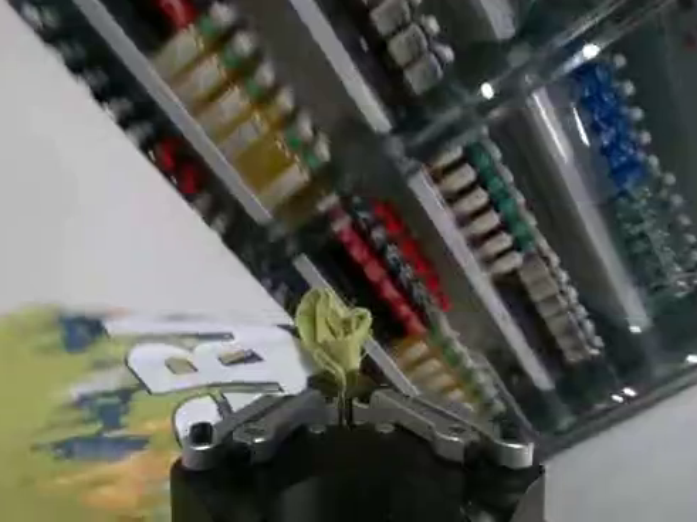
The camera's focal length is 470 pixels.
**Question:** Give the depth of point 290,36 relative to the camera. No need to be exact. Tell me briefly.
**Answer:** Around 126 cm.

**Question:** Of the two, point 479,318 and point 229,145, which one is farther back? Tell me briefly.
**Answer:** Point 479,318, by depth.

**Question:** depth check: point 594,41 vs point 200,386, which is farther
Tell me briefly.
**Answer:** Point 594,41, by depth.

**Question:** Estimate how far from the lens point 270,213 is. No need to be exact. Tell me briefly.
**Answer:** 113 cm, roughly.

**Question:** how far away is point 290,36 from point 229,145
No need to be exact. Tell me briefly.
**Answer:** Best guess: 41 cm.

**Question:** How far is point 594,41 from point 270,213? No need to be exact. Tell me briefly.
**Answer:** My estimate is 80 cm.

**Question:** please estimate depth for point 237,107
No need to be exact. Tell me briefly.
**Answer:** Its depth is about 104 cm.

